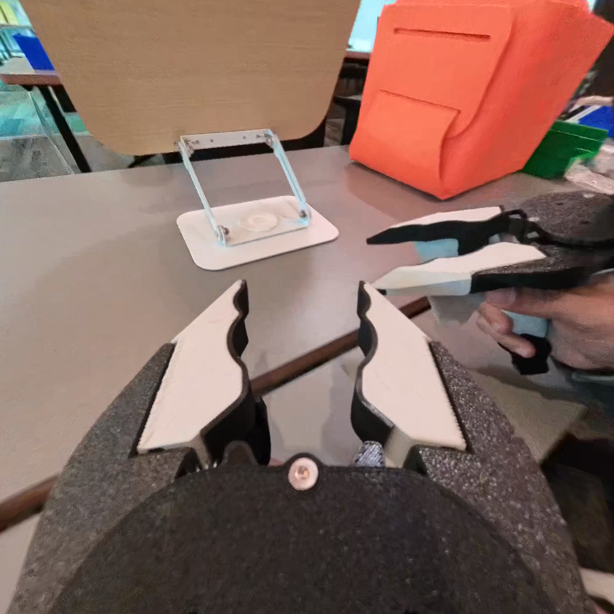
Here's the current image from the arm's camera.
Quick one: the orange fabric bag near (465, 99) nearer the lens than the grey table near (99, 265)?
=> no
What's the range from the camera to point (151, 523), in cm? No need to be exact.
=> roughly 4 cm
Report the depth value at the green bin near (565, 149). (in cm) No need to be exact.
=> roughly 64 cm
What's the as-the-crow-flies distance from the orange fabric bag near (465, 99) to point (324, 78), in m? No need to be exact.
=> roughly 0.24 m
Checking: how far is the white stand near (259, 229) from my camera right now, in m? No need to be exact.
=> roughly 0.40 m
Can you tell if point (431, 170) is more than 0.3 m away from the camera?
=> yes
